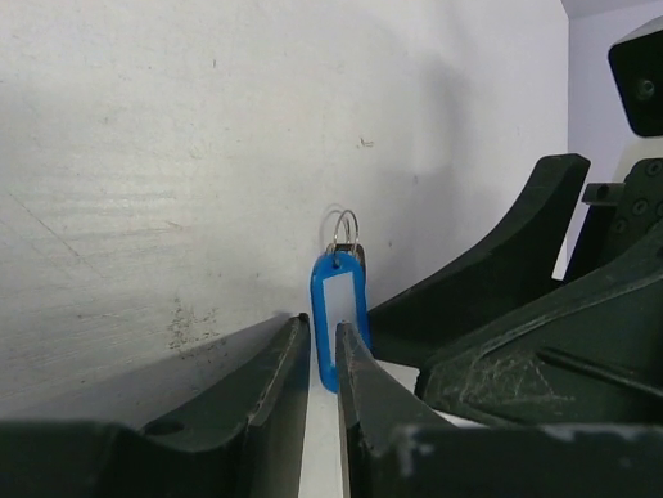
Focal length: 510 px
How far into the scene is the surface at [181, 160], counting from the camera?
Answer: The depth is 0.119 meters.
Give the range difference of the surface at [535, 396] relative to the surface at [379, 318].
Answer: Roughly -0.042 meters.
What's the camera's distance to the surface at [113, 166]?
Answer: Approximately 0.104 meters.
